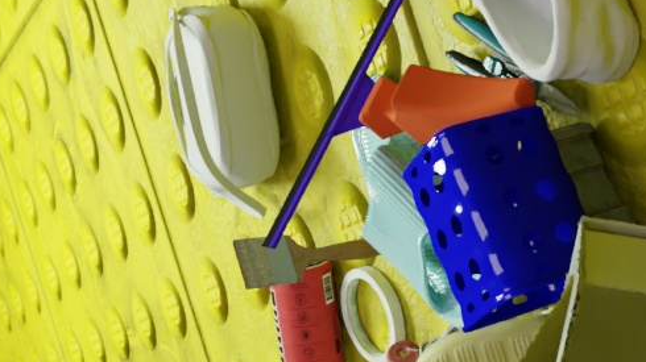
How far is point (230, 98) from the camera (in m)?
1.171
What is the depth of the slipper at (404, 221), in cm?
92.8
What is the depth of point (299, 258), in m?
1.023
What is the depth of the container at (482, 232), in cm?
76.9
